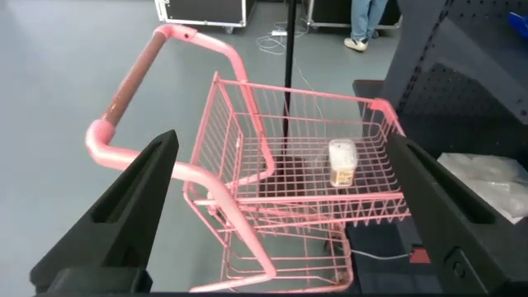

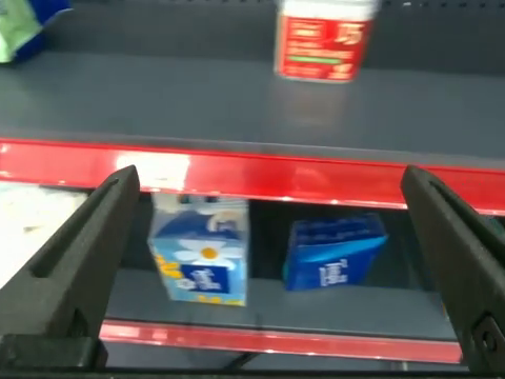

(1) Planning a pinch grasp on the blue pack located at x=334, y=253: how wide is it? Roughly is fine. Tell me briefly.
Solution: Something like 16 cm.
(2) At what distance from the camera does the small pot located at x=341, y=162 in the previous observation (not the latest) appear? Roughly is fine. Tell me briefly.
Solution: The depth is 63 cm.
